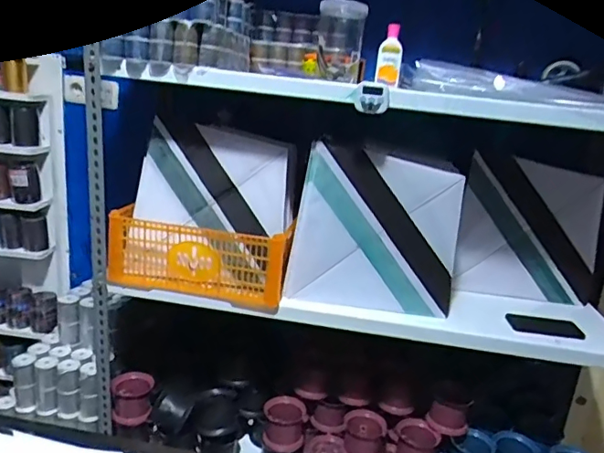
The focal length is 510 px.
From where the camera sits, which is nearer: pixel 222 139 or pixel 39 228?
pixel 222 139

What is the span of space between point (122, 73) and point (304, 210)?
0.47 metres

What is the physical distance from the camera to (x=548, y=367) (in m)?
1.26

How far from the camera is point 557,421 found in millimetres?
1348

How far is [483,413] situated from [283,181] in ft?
3.07

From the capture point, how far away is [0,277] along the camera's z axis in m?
1.73

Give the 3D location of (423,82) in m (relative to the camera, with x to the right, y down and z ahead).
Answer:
(0.251, -0.298, 1.065)

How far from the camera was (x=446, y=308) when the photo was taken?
1.15 metres

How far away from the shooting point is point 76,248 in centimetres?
164.9

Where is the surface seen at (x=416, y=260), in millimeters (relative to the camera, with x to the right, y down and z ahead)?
(249, 75, 1121)

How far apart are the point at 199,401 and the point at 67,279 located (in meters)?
0.68

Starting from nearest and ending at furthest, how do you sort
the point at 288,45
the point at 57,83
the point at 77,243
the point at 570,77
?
1. the point at 570,77
2. the point at 288,45
3. the point at 57,83
4. the point at 77,243

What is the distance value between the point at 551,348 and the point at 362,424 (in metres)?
0.48

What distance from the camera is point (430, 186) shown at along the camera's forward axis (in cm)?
107.8

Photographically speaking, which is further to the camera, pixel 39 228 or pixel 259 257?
pixel 39 228

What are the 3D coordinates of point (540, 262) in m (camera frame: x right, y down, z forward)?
(0.590, 0.089, 1.273)

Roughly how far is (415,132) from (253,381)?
75.6 cm

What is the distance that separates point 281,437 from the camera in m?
1.26

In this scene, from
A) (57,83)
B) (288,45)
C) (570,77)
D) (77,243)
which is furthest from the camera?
(77,243)

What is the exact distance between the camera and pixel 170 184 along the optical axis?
1.19 metres

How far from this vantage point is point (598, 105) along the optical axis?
34.73 inches

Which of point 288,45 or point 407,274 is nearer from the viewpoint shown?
point 407,274

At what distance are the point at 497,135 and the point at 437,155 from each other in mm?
132
